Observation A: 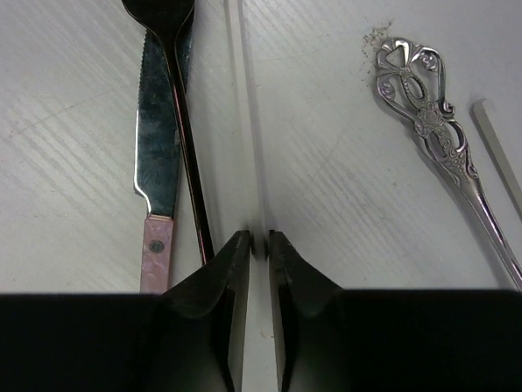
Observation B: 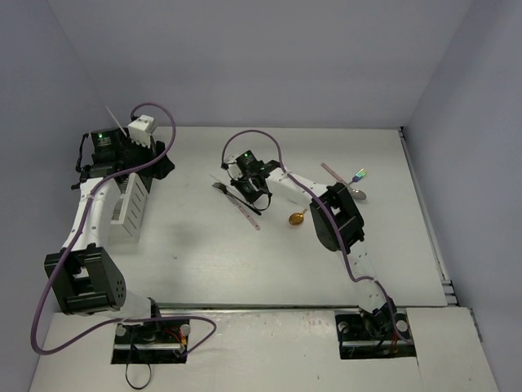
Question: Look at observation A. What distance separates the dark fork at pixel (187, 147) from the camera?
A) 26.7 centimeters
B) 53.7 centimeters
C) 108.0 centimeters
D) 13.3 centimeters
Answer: D) 13.3 centimeters

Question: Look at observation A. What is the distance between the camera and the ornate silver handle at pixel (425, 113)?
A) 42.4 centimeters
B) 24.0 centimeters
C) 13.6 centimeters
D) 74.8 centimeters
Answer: C) 13.6 centimeters

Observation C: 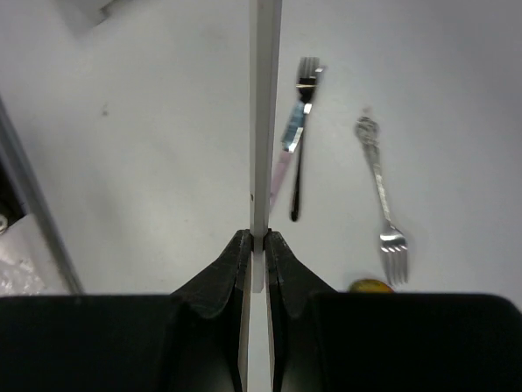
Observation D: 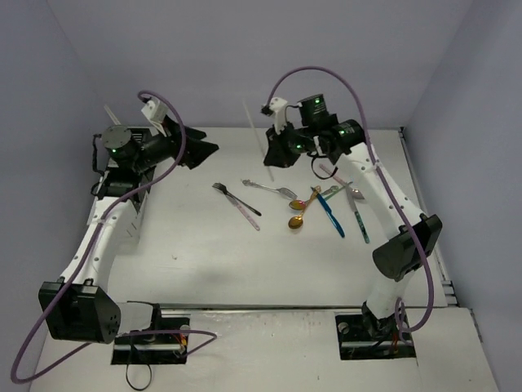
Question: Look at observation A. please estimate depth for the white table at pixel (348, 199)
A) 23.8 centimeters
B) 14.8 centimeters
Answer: B) 14.8 centimeters

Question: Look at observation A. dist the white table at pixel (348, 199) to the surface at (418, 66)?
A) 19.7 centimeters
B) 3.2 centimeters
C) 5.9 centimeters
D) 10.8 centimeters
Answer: C) 5.9 centimeters

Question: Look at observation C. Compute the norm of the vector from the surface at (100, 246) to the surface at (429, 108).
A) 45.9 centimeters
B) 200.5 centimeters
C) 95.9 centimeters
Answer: A) 45.9 centimeters

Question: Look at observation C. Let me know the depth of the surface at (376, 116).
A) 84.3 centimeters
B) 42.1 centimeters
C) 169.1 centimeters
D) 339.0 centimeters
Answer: B) 42.1 centimeters

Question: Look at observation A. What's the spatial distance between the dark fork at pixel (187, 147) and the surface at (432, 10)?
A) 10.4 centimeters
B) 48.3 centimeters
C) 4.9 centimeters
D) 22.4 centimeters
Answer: A) 10.4 centimeters

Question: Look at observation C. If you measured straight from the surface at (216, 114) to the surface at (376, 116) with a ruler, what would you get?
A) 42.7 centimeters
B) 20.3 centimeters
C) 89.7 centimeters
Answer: B) 20.3 centimeters

